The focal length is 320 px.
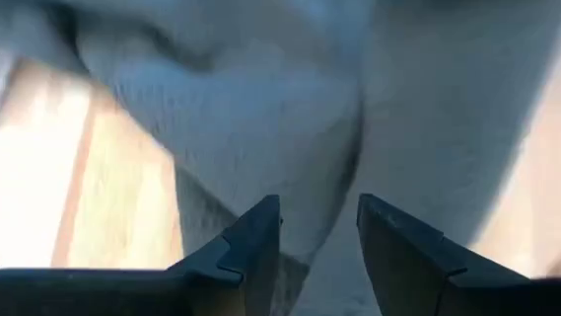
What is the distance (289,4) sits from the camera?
192mm

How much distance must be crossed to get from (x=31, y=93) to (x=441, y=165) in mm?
279

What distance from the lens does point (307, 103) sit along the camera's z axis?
181 millimetres

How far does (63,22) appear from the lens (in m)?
0.210

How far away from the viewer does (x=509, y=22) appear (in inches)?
6.51

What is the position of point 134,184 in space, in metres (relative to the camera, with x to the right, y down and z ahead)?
(-0.093, 0.017, 0.202)

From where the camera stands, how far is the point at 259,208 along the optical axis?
9.2cm

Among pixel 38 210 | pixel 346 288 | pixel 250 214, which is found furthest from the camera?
pixel 38 210

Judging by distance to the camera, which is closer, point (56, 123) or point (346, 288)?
point (346, 288)

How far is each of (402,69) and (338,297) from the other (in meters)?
0.126

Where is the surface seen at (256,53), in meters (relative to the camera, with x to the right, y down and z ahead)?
(-0.015, -0.065, 0.199)

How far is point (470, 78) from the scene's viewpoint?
167 mm

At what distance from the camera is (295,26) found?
19.3 centimetres

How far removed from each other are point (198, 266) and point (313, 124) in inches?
5.05

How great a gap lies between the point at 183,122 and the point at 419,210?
14.1 cm

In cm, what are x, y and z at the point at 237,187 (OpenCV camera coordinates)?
(-2.5, 1.7, 18.3)

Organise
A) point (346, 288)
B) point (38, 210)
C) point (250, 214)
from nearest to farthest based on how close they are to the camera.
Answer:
point (250, 214)
point (346, 288)
point (38, 210)

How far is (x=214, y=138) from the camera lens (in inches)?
7.41

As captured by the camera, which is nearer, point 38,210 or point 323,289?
point 323,289

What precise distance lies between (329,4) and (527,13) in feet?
0.344

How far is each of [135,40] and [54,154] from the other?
0.096 m

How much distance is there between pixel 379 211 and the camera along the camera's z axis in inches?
3.46

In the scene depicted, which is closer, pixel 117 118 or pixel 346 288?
pixel 346 288
